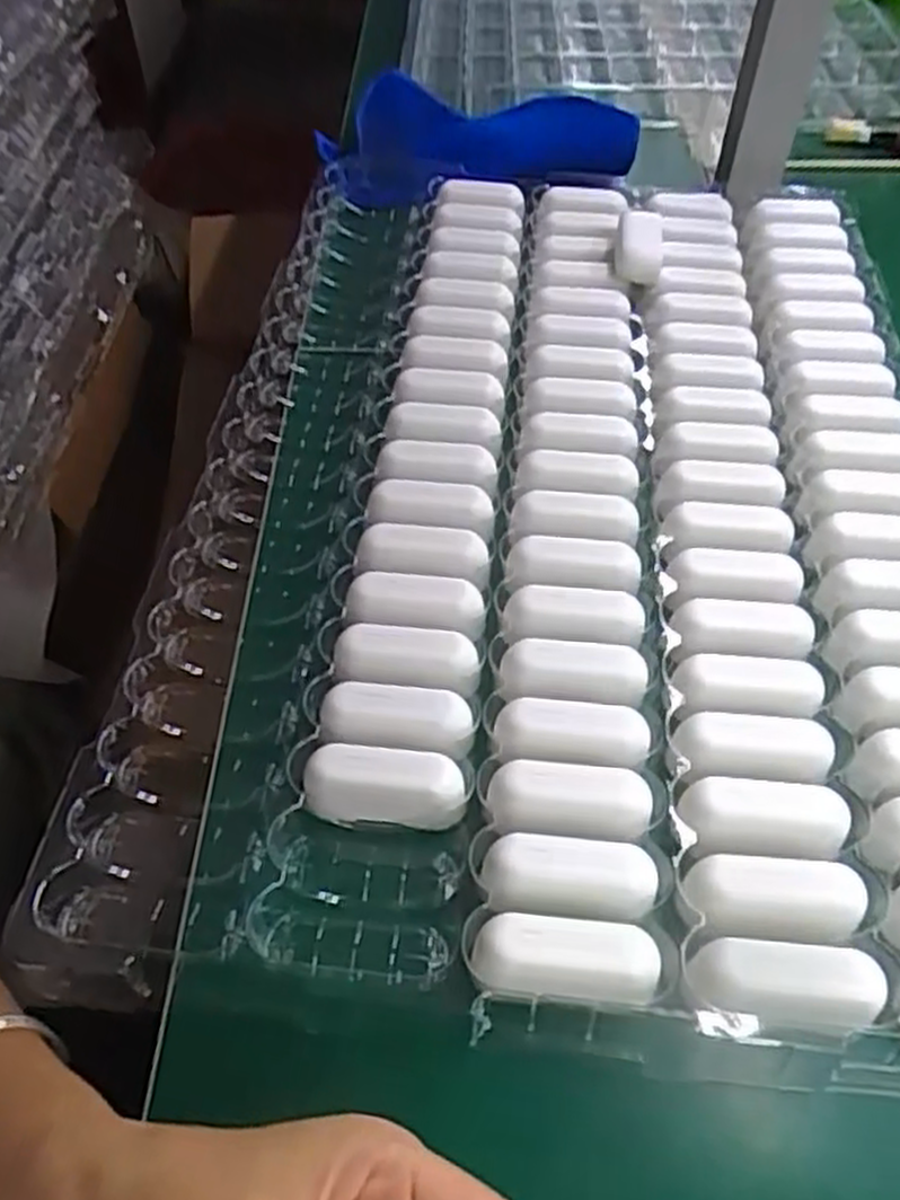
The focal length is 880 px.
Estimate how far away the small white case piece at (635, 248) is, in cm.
57.6
